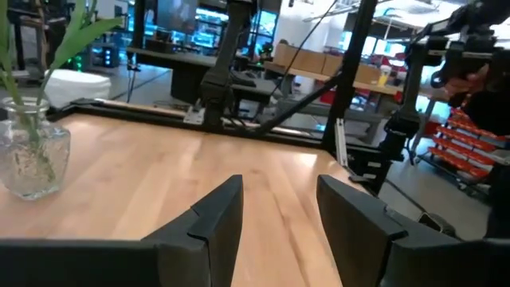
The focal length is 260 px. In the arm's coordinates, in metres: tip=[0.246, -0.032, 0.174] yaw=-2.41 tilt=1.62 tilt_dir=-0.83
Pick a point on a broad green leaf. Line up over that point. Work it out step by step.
Broad green leaf: at (84, 37)
Where the gripper would land: below the image
Gap right in the image ≈ -0.240 m
Gap up in the image ≈ 0.246 m
Image right, in the arm's axes = (cos(yaw), sin(yaw)) = (cos(-2.41), sin(-2.41)) = (-0.744, -0.668)
Image up, in the arm's axes = (-sin(yaw), cos(yaw)) = (0.668, -0.744)
Move = gap right · image right + gap up · image up = -0.240 · (-0.744, -0.668) + 0.246 · (0.668, -0.744) = (0.343, -0.023) m
New position = tip + move = (0.246, -0.032) + (0.343, -0.023) = (0.589, -0.055) m
Distance to move = √(0.343² + (-0.023)²) = 0.344 m
Lined up before moving (within 0.02 m)? 0.344 ≥ 0.02, so no
